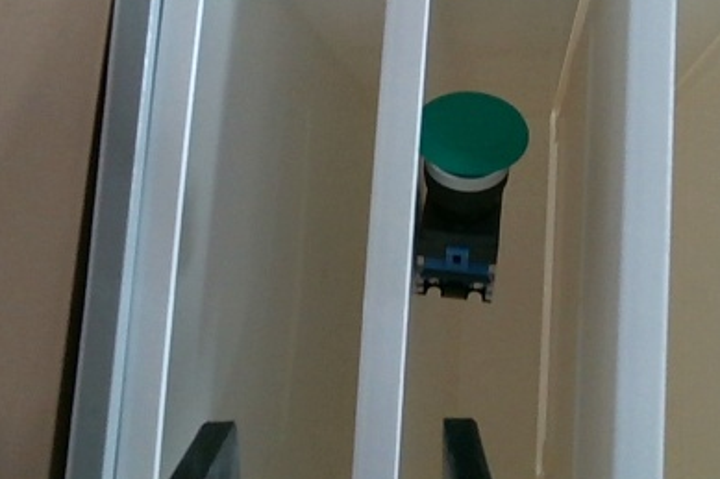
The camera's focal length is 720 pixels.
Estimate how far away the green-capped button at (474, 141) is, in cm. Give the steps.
Real size ≈ 3.2 cm
Edge pixels: (474, 91), (474, 182)
Size in the image = 182 − 91 = 91 px
Depth = focal length × real size ÷ size in the image = 720 × 3.2 ÷ 91 = 25.3 cm
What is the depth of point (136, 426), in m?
0.198
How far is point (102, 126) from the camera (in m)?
0.207
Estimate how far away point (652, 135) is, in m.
0.185
